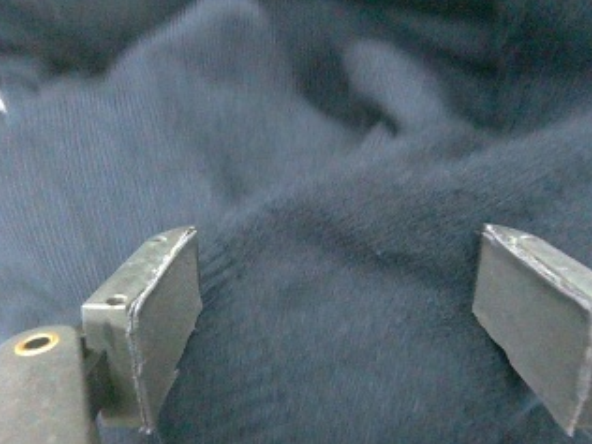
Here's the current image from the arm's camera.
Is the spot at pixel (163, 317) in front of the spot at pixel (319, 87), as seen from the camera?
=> yes
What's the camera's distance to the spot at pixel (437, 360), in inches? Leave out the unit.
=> 3.6
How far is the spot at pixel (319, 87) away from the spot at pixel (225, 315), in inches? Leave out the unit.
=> 3.7
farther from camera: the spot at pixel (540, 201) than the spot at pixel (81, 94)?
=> no
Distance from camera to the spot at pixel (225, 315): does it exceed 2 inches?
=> yes
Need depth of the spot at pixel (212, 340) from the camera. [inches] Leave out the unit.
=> 3.6
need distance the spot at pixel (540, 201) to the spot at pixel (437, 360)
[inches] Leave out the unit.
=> 1.8
